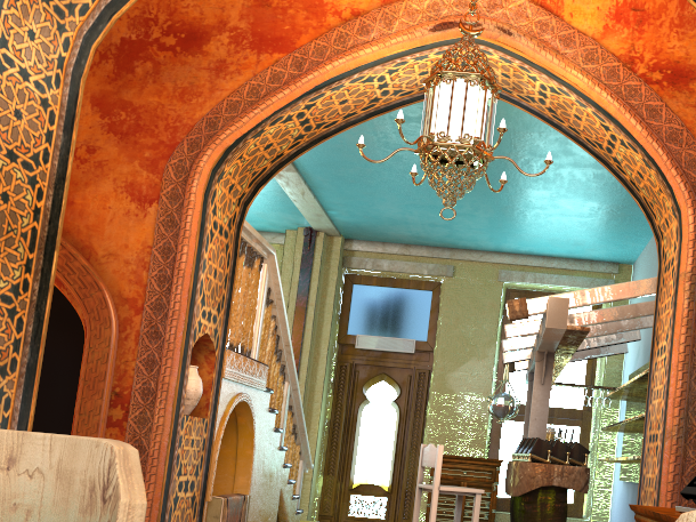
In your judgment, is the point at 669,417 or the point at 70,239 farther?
the point at 70,239

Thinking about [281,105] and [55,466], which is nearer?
[55,466]

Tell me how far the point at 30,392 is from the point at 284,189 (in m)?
7.75

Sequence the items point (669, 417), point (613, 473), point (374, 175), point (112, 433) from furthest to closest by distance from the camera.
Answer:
1. point (613, 473)
2. point (374, 175)
3. point (112, 433)
4. point (669, 417)

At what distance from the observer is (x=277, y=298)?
407 inches

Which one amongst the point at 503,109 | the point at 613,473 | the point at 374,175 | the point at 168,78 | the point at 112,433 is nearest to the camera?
the point at 112,433

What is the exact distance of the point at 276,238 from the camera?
1548 cm

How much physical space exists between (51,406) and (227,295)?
163 cm

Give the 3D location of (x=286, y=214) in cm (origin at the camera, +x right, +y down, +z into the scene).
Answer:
(-84, -64, 1421)

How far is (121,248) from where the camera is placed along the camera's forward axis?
754cm

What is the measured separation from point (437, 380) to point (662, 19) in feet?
27.5

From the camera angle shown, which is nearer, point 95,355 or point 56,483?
point 56,483

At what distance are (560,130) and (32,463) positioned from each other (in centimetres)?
725

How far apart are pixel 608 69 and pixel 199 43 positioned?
10.1ft

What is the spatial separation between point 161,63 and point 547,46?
288 cm

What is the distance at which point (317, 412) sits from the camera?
14539 millimetres

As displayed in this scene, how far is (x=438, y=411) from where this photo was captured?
14601 millimetres

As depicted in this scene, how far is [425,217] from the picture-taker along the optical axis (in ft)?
43.9

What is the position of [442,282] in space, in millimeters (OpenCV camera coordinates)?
(1463, 337, 15106)

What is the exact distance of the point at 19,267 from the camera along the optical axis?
5.00 meters

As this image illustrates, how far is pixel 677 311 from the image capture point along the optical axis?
6.82 metres

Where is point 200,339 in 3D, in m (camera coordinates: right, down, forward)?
(-1.16, 0.65, 8.06)

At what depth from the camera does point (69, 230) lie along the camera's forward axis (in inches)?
300
